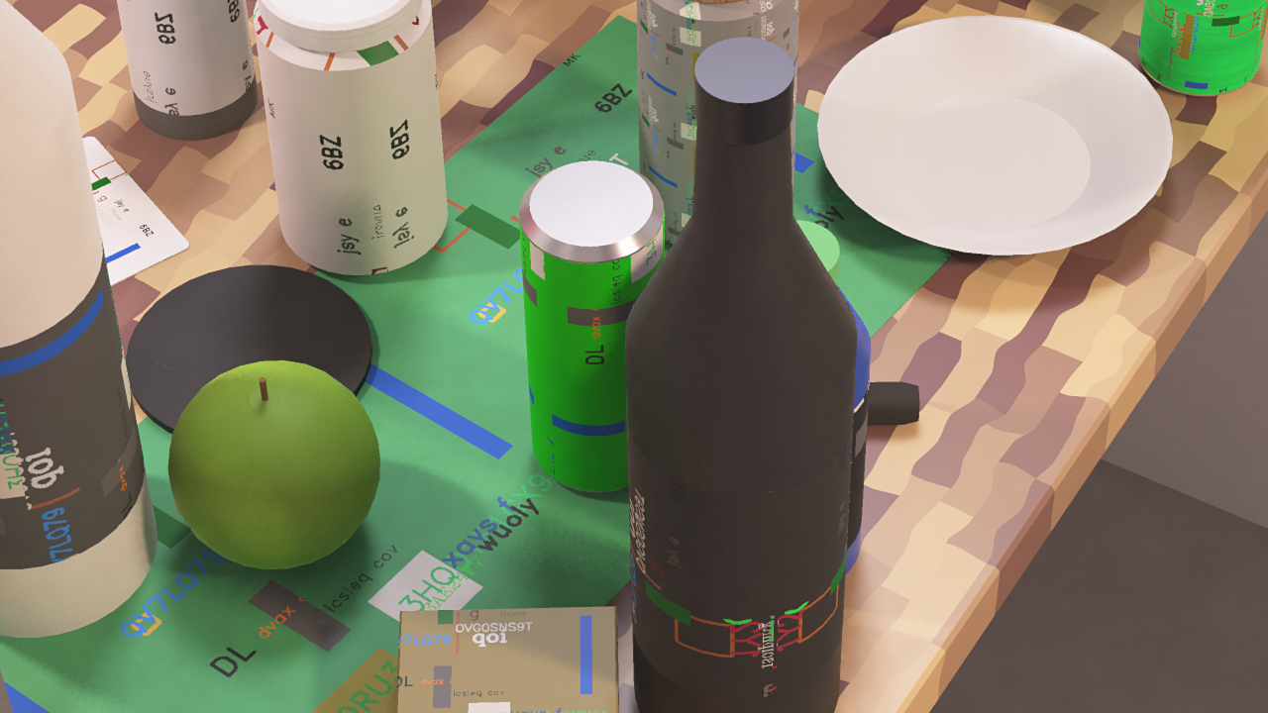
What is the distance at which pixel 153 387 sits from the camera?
1.284m

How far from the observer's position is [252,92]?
1.397 m

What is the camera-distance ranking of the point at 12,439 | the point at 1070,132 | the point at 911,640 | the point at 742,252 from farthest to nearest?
the point at 1070,132 → the point at 911,640 → the point at 12,439 → the point at 742,252

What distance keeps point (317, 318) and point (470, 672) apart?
0.216 metres

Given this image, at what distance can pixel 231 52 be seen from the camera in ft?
4.486

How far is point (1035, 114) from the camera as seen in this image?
4.552 ft

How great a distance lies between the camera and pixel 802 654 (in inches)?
44.09

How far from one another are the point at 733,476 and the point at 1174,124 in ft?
1.394

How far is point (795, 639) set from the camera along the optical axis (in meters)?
1.111

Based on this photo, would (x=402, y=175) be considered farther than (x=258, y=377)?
Yes

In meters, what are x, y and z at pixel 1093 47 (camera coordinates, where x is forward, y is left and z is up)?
(1.392, -0.199, 0.134)

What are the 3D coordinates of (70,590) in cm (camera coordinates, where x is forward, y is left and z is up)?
(118.9, 20.9, -8.7)

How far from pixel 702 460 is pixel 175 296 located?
356 mm

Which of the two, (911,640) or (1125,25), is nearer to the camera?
(911,640)

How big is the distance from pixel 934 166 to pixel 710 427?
1.213 ft

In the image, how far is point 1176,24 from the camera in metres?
1.372

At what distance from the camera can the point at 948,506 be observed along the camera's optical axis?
1.240 metres
